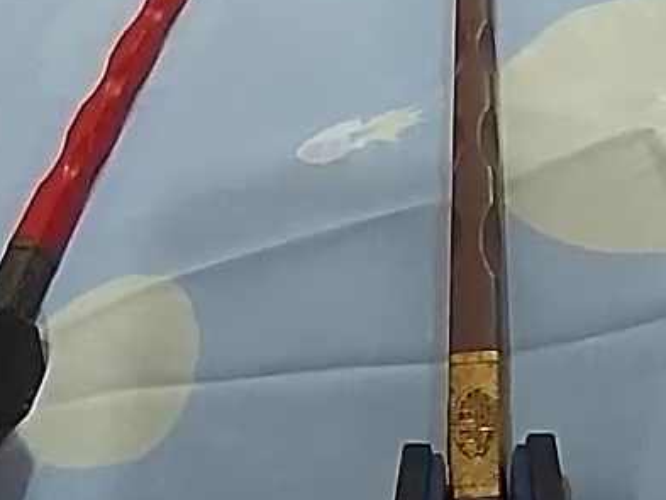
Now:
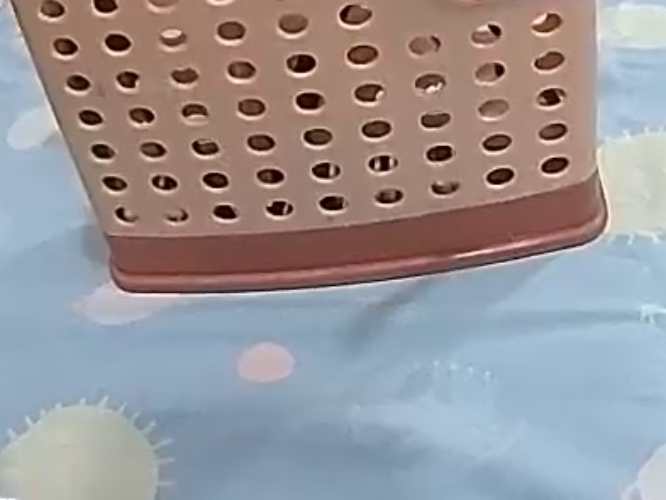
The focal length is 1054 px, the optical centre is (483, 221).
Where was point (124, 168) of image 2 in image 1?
out of view
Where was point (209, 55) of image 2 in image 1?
out of view
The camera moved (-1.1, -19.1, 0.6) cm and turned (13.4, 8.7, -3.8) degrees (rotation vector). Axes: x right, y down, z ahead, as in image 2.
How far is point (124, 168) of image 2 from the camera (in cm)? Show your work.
Match in image 1: out of view, so can't triangulate
Depth: about 34.4 cm
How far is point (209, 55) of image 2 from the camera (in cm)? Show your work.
Match in image 1: out of view, so can't triangulate
Depth: about 31.2 cm
